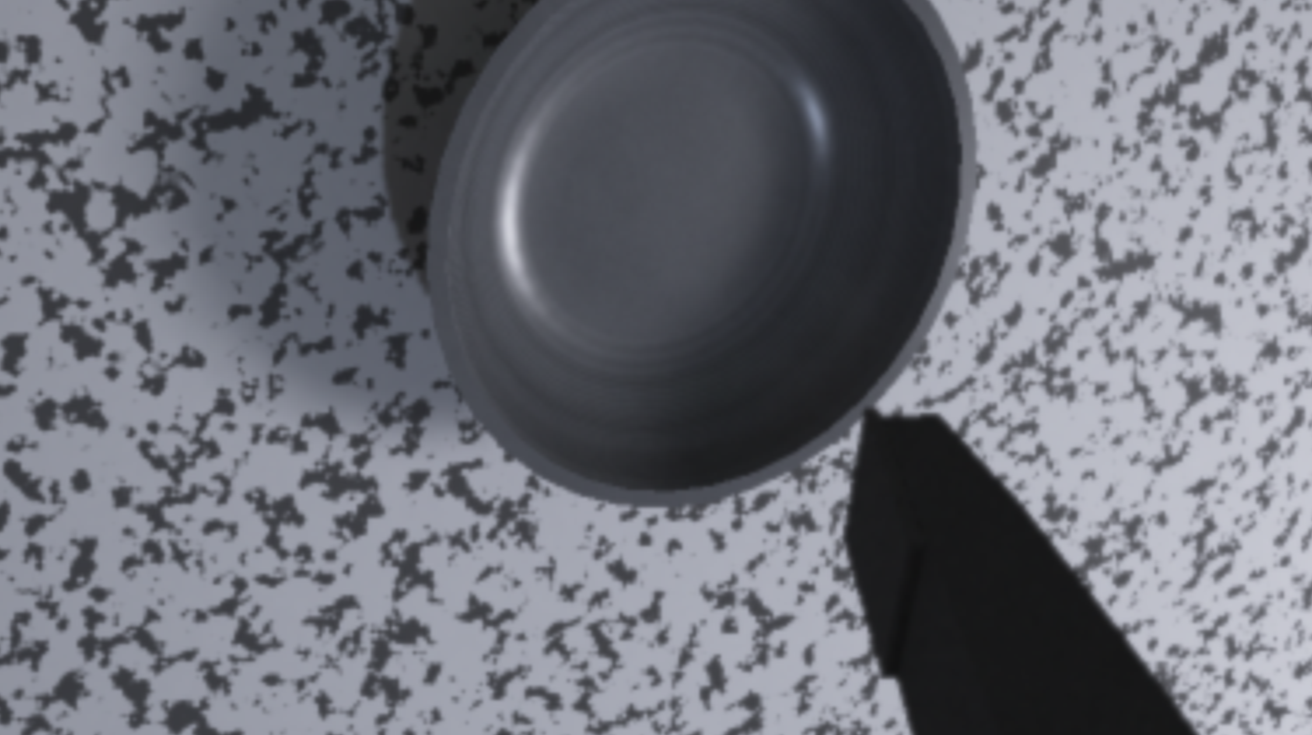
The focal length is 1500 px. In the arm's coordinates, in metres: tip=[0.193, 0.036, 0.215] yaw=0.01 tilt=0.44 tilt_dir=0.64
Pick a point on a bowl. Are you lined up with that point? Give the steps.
Bowl: at (701, 208)
Where the gripper would land: (135, 137)
Offset right in the image ≈ 0.090 m
Offset up in the image ≈ -0.020 m
Image right, in the arm's axes = (cos(yaw), sin(yaw)) = (cos(0.01), sin(0.01)) = (1.000, 0.010)
Image up, in the arm's axes = (-sin(yaw), cos(yaw)) = (-0.010, 1.000)
Move = offset right * image right + offset up * image up = 0.090 * (1.000, 0.010) + (-0.020) * (-0.010, 1.000) = (0.090, -0.019) m
New position = tip + move = (0.193, 0.036) + (0.090, -0.019) = (0.283, 0.017) m
Distance to move = sqrt(0.090^2 + (-0.019)^2) = 0.092 m
Lined up (within 0.02 m)? 0.092 >= 0.02, so no
